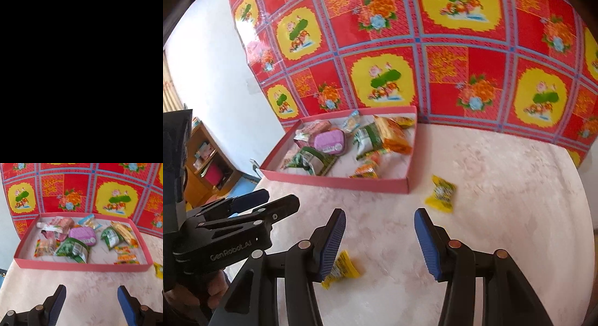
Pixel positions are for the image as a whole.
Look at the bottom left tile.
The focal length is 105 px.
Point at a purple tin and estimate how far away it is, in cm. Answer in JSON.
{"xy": [82, 235], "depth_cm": 22.1}
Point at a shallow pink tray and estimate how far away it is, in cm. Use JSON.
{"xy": [78, 266], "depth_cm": 17.9}
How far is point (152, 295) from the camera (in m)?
0.18
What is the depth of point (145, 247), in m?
0.22
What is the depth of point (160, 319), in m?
0.06
